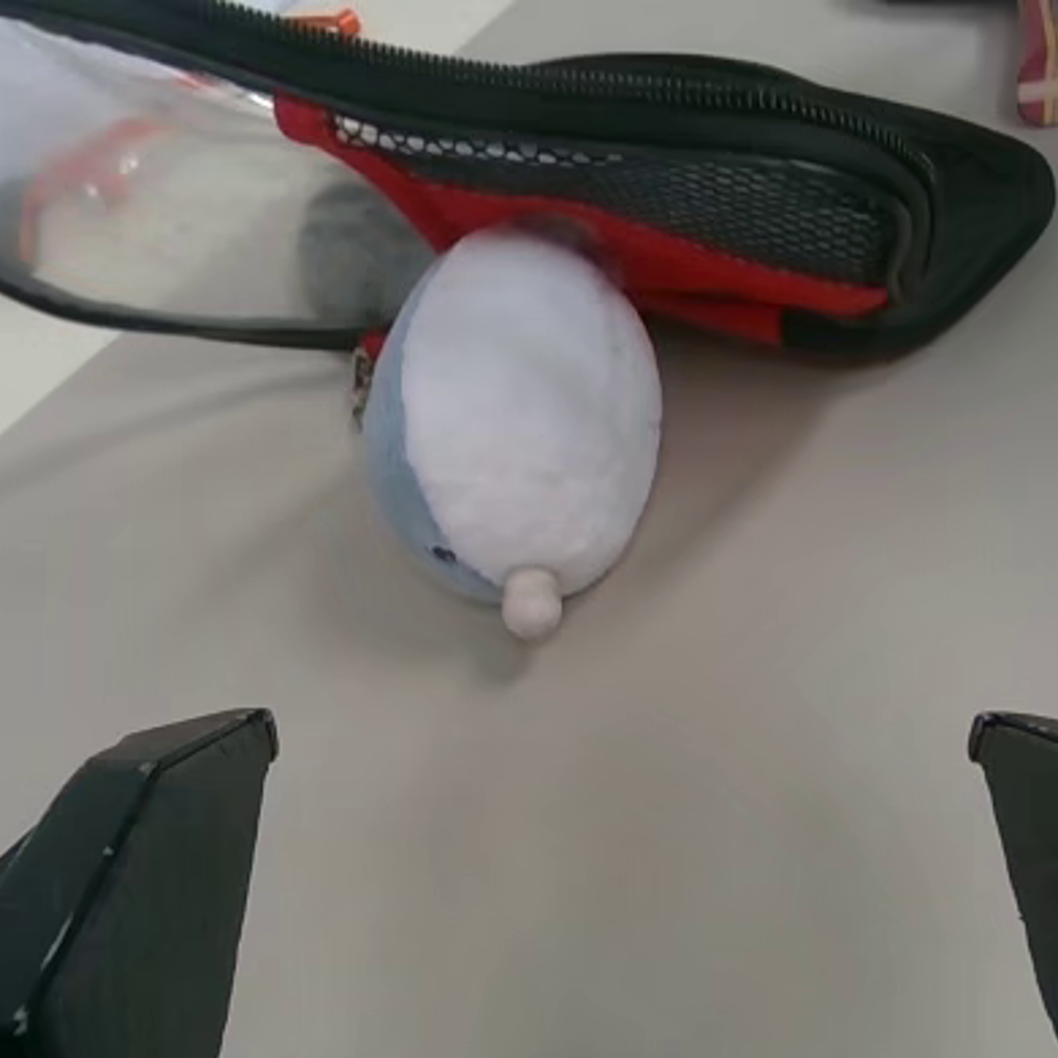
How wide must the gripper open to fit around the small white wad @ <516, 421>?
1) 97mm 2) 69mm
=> 2)
